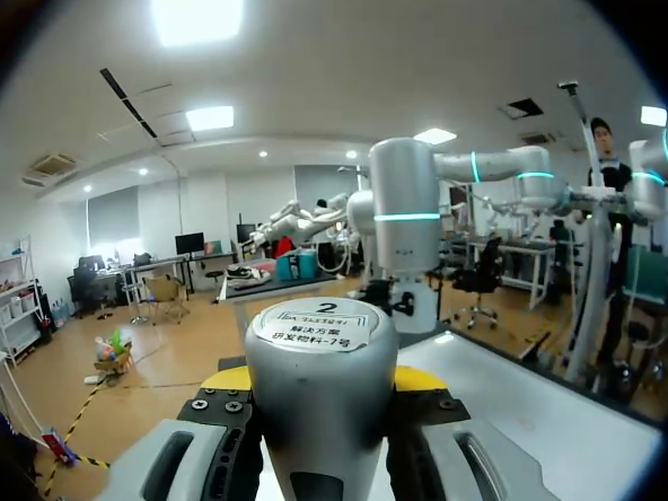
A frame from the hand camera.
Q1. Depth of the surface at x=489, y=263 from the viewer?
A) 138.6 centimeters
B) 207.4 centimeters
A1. B

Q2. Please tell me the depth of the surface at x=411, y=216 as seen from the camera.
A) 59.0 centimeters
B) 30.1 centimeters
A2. B

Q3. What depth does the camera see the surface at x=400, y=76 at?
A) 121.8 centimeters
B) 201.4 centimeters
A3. B

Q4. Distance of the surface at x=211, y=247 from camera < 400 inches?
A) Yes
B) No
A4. A

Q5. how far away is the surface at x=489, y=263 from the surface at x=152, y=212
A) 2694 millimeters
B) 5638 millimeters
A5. B

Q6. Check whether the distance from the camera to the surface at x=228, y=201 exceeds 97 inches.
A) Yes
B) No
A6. A

